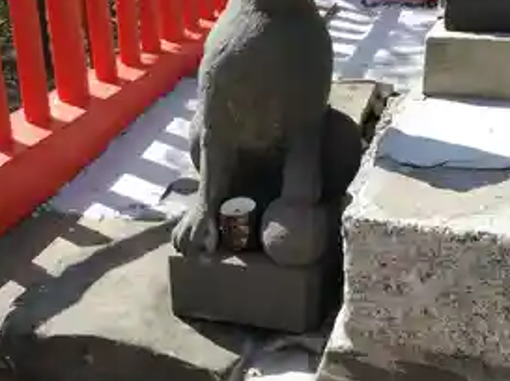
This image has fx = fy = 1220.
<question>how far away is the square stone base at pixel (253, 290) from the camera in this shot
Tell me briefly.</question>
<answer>About 6.6 feet from the camera.</answer>
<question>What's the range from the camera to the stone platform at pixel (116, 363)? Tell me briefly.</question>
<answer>Estimated at 6.5 feet.</answer>
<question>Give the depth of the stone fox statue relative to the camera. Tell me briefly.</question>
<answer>Somewhere near 6.5 feet.</answer>
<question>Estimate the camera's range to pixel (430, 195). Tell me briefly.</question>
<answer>Roughly 5.9 feet.</answer>
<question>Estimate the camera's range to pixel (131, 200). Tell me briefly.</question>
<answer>The depth is 9.1 feet.</answer>
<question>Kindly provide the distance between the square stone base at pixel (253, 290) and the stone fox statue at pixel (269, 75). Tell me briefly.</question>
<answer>1.2 feet or so.</answer>
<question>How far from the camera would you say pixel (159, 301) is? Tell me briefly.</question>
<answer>It's roughly 6.9 feet from the lens.</answer>
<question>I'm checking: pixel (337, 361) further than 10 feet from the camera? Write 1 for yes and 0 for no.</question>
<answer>0</answer>
